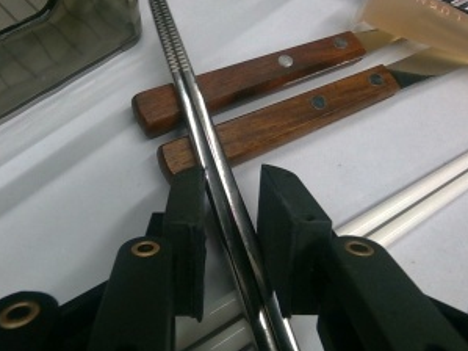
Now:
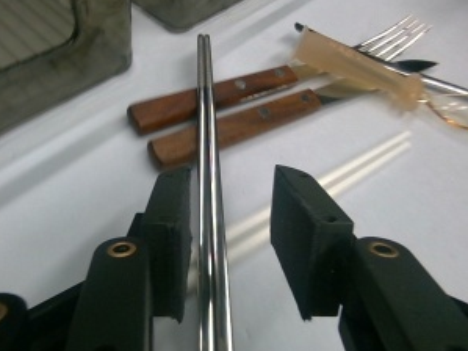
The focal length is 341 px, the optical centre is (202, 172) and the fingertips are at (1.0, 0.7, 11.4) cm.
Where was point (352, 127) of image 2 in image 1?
[441, 118]
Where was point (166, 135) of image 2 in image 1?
[182, 137]
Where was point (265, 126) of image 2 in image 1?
[319, 120]
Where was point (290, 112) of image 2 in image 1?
[354, 99]
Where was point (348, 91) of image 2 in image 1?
[436, 66]
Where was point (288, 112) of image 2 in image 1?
[352, 99]
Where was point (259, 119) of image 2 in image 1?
[310, 112]
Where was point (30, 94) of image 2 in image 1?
[9, 80]
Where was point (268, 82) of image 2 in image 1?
[324, 56]
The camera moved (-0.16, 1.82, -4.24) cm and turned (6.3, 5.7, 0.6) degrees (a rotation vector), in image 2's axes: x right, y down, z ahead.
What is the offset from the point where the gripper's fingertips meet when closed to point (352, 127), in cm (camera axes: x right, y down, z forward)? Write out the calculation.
In image 1: (441, 118)
Lens distortion: small
Without the rotation = (441, 118) rotated by (-6.3, -5.7, -0.6) degrees = (391, 156)
Parallax in x = 391 - 352 = 39 px
Pixels from centre = 391 - 202 = 189 px
Depth = (focal length * move right - pixels from centre * move ahead) / parallax = (341 * (-0.16) - 189 * (-4.24)) / 39 = (-54.56 - (-801.36)) / 39 = 746.8 / 39 = 19.1 cm
Right of the camera = (x - centre x) * depth / focal length = (352 - 202) * 19.1 / 341 = 8.4 cm
Down from the camera = (y - centre y) * depth / focal length = (127 - 172) * 19.1 / 341 = -2.5 cm
From the fingertips = (right, down, depth) - fingertips = (8.4, -2.5, 19.1) - (1.0, 0.7, 11.4) = (7.4, -3.2, 7.7) cm
Would closing now pinch that exact spot? no
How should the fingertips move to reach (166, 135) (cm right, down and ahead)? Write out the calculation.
In image 1: (182, 137)
Lens distortion: small
Without the rotation = (182, 137) rotated by (-6.3, -5.7, -0.6) degrees = (148, 175)
Parallax in y = 175 - 135 = 40 px
Pixels from centre = 175 - 172 = 3 px
Depth = (focal length * move down - pixels from centre * move ahead) / parallax = (341 * 1.82 - 3 * (-4.24)) / 40 = (620.62 - (-12.72)) / 40 = 633.34 / 40 = 15.8 cm
Right of the camera = (x - centre x) * depth / focal length = (166 - 202) * 15.8 / 341 = -1.7 cm
Down from the camera = (y - centre y) * depth / focal length = (135 - 172) * 15.8 / 341 = -1.7 cm
From the fingertips = (right, down, depth) - fingertips = (-1.7, -1.7, 15.8) - (1.0, 0.7, 11.4) = (-2.7, -2.4, 4.4) cm
Would closing now pinch that exact spot? no
